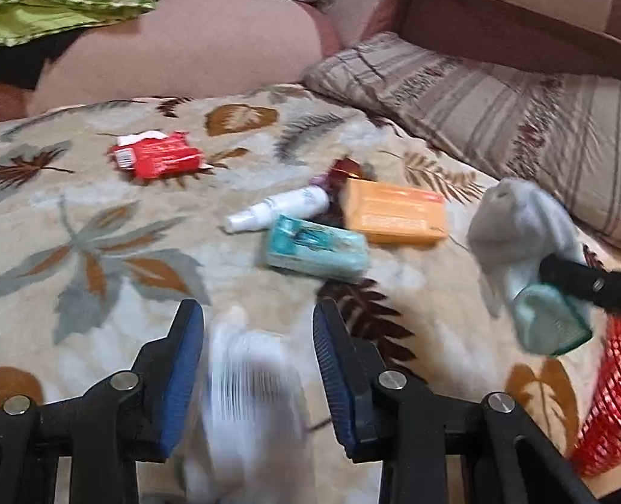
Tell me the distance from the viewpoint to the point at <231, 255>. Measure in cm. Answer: About 28.0 centimetres.
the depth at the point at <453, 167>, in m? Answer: About 0.542 metres.
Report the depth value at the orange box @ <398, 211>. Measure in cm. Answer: About 32.6 centimetres.
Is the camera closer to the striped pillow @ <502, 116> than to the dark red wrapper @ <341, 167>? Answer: No.
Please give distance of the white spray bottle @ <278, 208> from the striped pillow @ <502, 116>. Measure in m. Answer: About 0.514 metres.
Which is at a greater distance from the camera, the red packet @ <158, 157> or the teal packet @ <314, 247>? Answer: The red packet.
